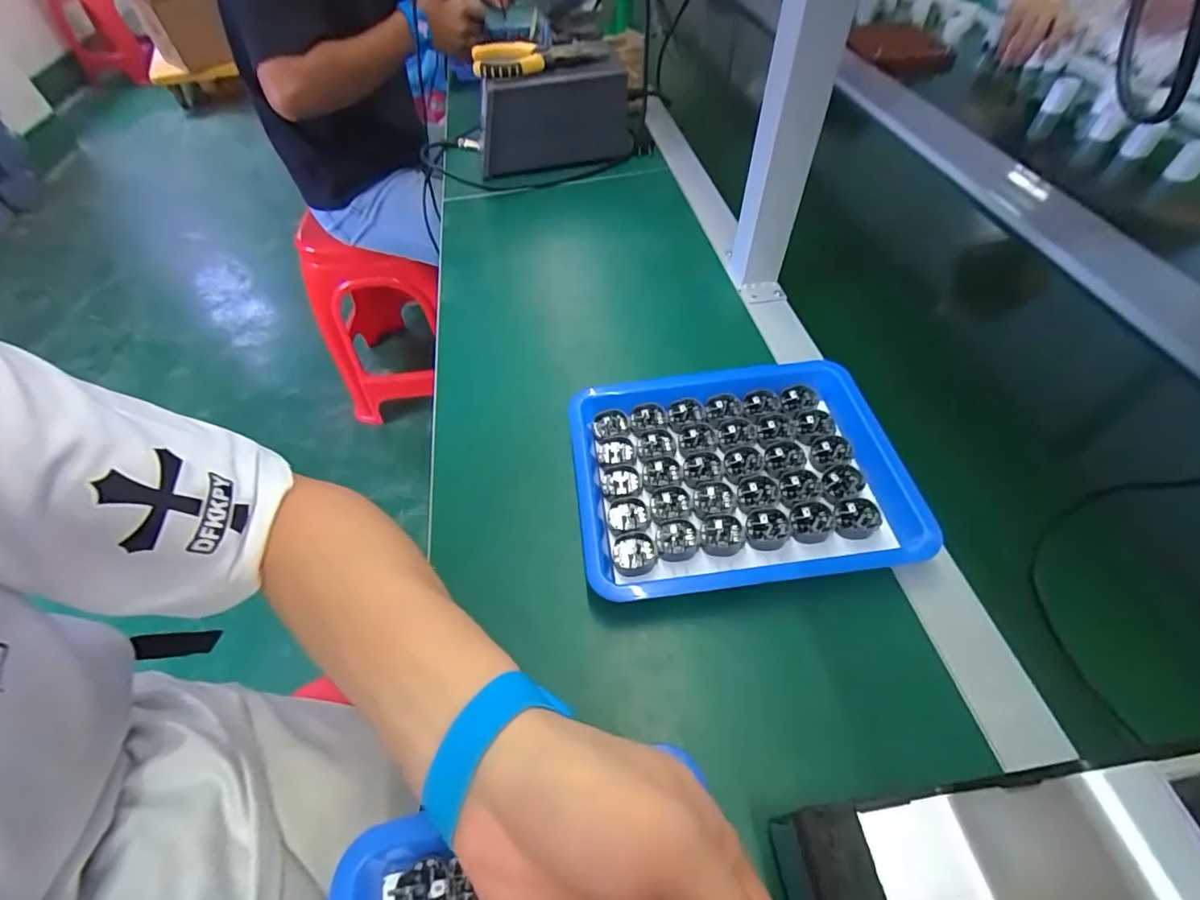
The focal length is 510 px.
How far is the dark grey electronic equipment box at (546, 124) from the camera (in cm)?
64.2
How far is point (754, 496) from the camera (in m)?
0.343
